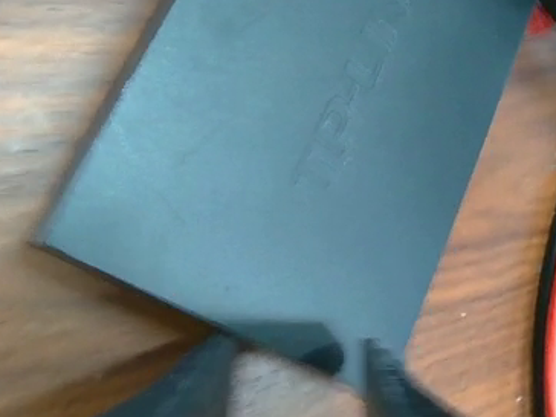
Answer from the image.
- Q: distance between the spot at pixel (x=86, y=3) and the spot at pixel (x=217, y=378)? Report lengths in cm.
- 9.6 cm.
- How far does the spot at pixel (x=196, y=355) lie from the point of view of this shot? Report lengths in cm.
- 12.5 cm.
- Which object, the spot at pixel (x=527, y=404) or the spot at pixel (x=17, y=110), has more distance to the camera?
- The spot at pixel (x=527, y=404).
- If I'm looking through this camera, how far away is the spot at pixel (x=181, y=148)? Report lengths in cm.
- 13.5 cm.
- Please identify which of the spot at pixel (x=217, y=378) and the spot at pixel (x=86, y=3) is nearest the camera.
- The spot at pixel (x=217, y=378).
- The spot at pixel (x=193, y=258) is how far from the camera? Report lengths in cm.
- 13.4 cm.
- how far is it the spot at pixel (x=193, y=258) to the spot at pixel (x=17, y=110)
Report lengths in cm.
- 5.4 cm.
